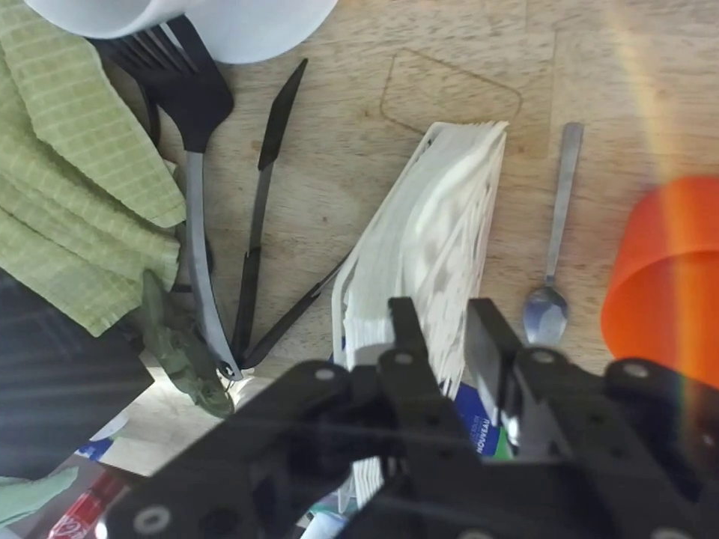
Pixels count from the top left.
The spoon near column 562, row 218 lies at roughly 31 cm from the camera.
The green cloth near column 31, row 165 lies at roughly 37 cm from the camera.
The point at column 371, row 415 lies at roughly 12 cm from the camera.
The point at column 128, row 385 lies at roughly 52 cm from the camera.
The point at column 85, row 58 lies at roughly 34 cm from the camera.
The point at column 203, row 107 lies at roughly 35 cm from the camera.
